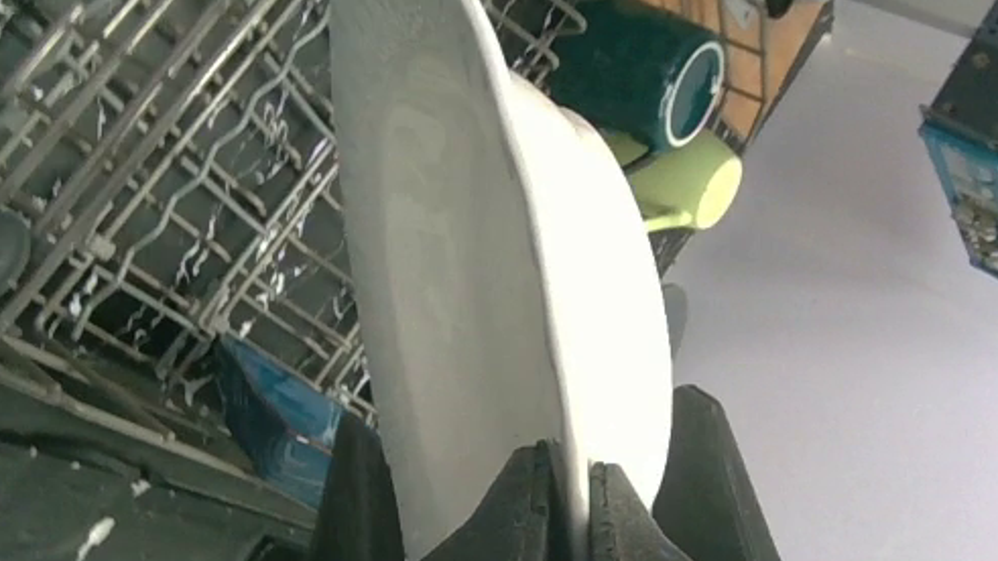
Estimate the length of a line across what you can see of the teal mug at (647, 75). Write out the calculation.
Actual span ≈ 11.0 cm
Opposite edges: (569, 35), (716, 110)
Span in pixels = √((716 − 569)² + (110 − 35)²) = 165 px
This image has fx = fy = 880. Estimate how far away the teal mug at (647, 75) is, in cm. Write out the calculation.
Distance = focal length × actual span / span in pixels = 880 × 11.0 / 165 = 58.7 cm
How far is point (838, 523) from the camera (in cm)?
86.4
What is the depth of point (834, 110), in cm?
100.7
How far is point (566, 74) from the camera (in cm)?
56.8
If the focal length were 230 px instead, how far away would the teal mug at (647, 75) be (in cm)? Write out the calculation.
Distance = focal length × actual span / span in pixels = 230 × 11.0 / 165 = 15.3 cm
